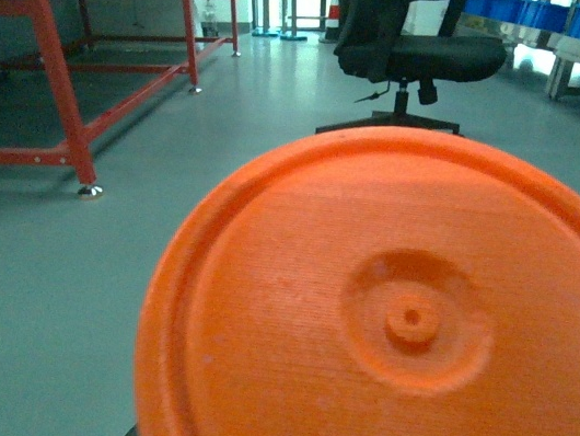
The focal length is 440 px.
Operator: Give the depth of the spot at (364, 57) relative to the camera. (Unit: meters)
Robot: 1.47
Operator: Tell me the distance between the camera and the spot at (572, 207). (Unit: meters)
Robot: 0.08
Operator: How far does the spot at (357, 305) lie from the point of view of this shot in meters?
Robot: 0.07
